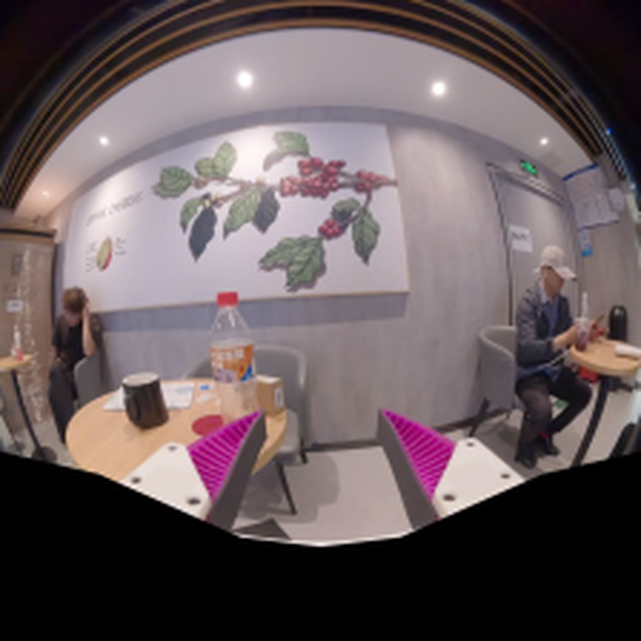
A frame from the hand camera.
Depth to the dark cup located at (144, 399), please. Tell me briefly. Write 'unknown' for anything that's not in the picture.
That's 1.2 ft.
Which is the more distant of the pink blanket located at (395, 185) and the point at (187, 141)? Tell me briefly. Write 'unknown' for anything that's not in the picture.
unknown
